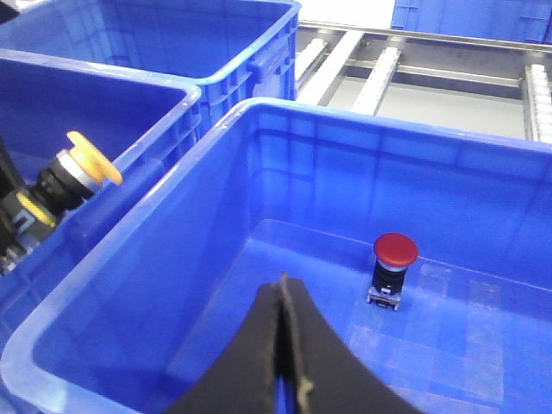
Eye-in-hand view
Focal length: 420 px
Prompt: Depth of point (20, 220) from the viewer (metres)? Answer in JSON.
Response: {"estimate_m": 0.21}

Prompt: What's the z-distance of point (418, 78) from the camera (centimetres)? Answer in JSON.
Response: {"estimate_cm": 89}

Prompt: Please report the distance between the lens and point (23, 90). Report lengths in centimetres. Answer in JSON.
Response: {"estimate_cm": 54}

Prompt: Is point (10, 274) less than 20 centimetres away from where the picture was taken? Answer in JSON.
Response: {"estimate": false}

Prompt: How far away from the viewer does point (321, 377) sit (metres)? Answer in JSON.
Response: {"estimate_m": 0.07}

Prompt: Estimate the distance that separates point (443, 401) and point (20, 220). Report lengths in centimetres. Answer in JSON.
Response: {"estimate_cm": 33}

